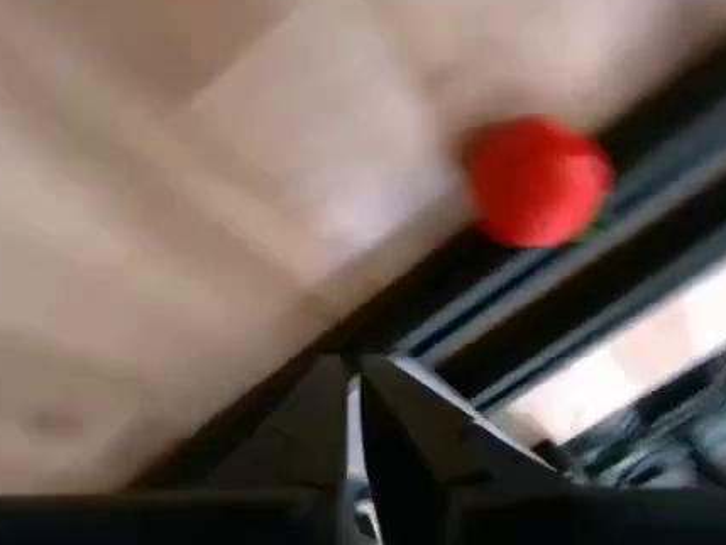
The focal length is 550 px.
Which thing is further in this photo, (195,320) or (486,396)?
(486,396)

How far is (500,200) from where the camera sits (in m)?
0.151

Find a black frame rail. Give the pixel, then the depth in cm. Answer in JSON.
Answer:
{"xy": [638, 232], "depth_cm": 20.2}

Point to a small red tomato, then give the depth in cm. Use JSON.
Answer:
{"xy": [537, 180], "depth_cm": 14.4}

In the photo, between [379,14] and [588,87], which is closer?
[379,14]

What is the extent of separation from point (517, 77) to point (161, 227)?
102 mm

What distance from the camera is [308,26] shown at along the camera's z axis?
12.1 cm

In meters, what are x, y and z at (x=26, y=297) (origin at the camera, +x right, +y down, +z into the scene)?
(-0.089, 0.006, 0.136)

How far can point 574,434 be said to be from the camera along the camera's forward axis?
309mm

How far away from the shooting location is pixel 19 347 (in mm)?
145

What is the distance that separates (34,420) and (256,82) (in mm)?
128

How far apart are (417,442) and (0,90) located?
105mm

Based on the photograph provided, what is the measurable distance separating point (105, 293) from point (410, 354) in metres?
0.095

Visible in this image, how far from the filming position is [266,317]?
0.173 metres

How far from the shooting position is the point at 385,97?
14.0 cm

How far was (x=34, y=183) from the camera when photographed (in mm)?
119

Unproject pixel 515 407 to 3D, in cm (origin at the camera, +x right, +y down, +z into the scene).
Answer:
(6.7, 6.0, 25.1)

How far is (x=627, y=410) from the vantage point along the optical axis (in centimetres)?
31.9

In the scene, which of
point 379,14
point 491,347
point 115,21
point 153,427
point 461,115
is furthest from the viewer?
point 491,347
